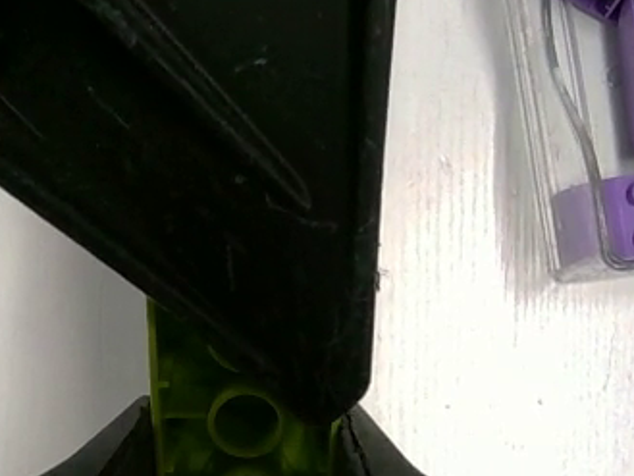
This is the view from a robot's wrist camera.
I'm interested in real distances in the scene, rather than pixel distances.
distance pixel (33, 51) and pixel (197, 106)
2.1 cm
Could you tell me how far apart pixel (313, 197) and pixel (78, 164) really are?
3.2 cm
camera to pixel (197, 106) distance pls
10.1 cm
